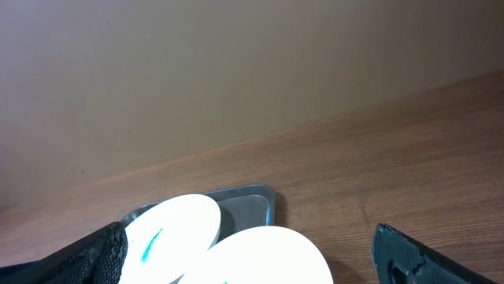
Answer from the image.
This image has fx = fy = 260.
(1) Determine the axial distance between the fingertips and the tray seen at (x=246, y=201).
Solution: The tray seen at (x=246, y=201) is 26.7 centimetres ahead.
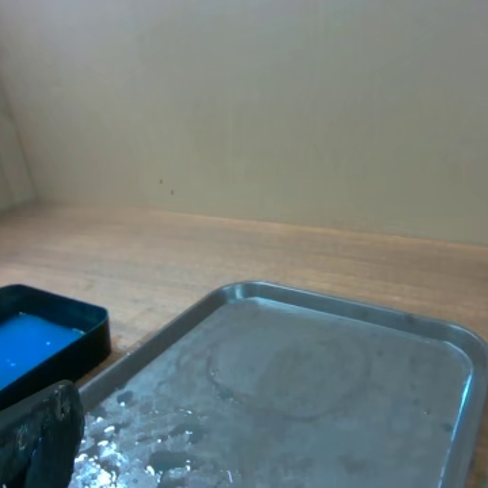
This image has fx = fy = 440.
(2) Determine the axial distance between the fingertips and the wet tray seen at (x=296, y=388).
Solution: The wet tray seen at (x=296, y=388) is 21.3 centimetres ahead.
